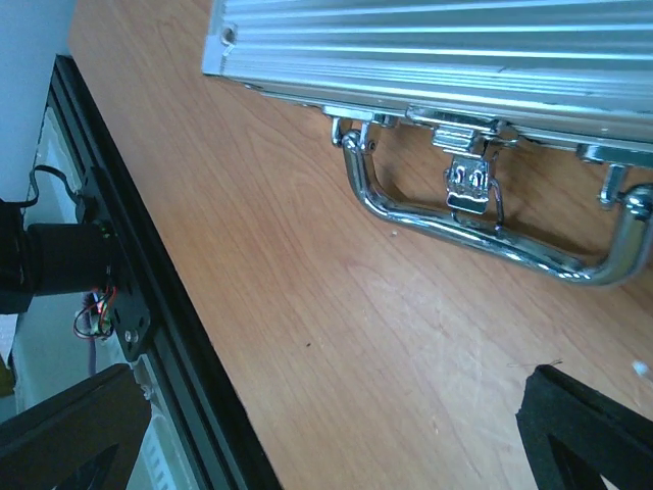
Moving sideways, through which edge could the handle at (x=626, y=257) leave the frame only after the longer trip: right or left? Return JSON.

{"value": "left"}

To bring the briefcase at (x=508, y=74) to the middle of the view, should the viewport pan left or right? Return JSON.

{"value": "right"}

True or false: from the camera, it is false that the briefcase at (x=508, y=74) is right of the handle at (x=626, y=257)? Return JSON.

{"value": "true"}

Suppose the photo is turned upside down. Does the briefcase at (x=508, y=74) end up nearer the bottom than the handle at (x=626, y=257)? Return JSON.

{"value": "yes"}

